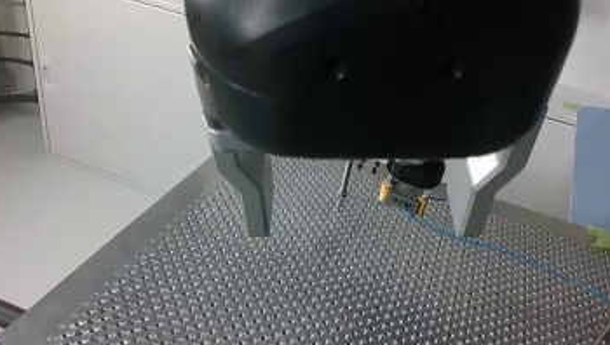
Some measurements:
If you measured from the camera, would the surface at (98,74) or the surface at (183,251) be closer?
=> The surface at (183,251).
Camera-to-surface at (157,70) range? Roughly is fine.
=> 6 ft.
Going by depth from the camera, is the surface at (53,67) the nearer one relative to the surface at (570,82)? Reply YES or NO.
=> NO.
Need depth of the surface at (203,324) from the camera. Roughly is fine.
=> 2 ft.
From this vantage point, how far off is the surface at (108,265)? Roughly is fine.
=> 2 ft.
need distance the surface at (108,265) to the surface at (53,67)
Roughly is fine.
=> 5 ft.
